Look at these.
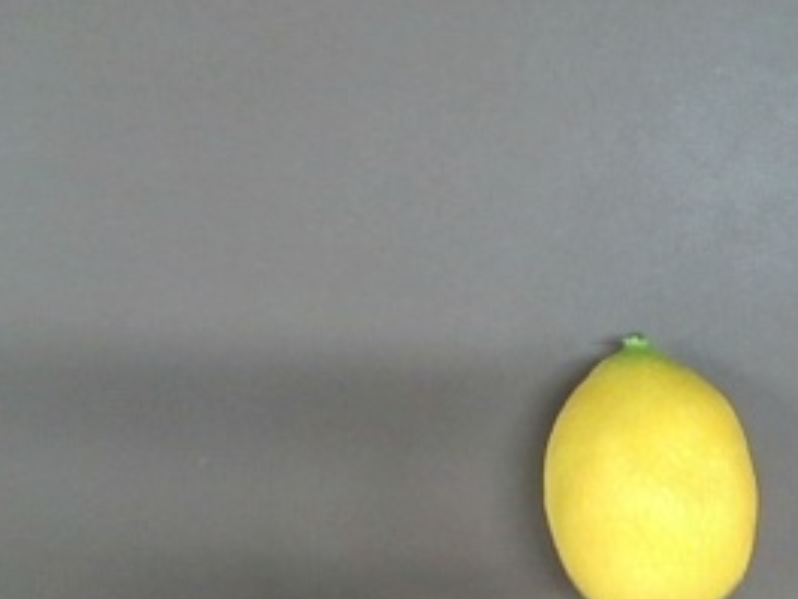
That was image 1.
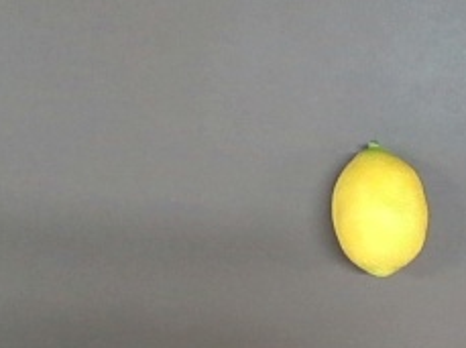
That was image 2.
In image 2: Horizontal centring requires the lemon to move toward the left.
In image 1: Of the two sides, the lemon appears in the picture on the right.
